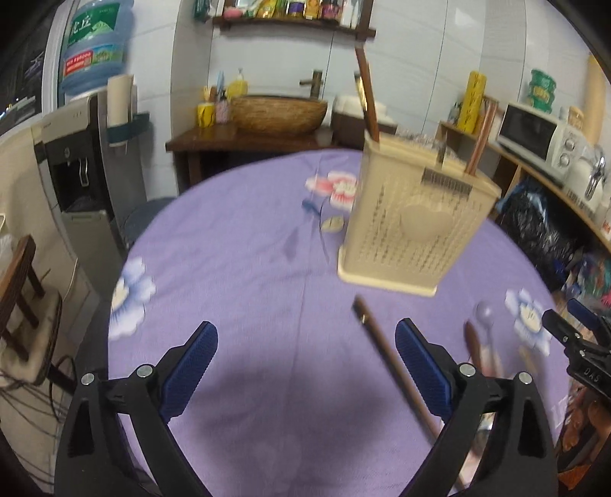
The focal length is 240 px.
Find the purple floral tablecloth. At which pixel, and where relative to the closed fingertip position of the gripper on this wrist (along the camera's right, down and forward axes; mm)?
[244, 291], offset (-63, 1, 107)

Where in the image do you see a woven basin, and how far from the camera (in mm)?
(279, 111), 666 mm

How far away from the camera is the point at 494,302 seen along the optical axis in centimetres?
26.9

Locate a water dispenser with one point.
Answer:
[76, 161]

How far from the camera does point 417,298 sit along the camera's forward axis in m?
0.263

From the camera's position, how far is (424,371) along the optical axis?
0.075 metres

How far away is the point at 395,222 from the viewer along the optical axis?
208 mm

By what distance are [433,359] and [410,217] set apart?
15.6 cm

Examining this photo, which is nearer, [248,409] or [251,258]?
[248,409]

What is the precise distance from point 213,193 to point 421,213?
1.087 ft

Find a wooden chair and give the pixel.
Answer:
(23, 306)

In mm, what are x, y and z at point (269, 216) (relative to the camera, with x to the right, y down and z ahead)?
(-54, -60, 344)

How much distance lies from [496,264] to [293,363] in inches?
16.33

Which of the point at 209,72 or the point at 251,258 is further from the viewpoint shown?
the point at 209,72

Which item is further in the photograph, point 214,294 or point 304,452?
point 214,294

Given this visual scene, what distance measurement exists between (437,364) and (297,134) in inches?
34.04

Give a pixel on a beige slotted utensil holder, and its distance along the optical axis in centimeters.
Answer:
[414,226], 20.6 centimeters

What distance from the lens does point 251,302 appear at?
22.8 cm

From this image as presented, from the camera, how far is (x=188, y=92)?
28.08 inches

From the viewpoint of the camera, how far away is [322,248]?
30.5cm

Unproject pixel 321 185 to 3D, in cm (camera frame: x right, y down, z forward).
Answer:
(3.0, -13.9, 44.6)

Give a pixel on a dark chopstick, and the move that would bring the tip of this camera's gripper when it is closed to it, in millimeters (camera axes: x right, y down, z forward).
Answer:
(390, 359), offset (79, 62, 64)

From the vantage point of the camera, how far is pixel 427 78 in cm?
87.3
